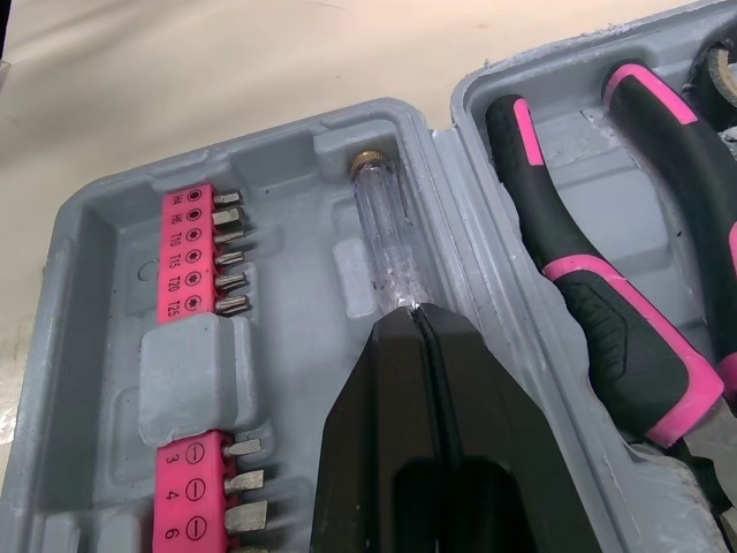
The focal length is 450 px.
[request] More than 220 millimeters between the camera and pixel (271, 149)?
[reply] nope
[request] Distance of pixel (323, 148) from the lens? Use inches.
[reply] 5.4 inches
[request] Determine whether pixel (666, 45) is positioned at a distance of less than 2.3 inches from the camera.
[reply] nope
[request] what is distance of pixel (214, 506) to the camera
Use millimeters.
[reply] 99 millimeters
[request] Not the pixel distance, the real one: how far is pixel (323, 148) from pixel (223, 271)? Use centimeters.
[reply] 4.7 centimeters
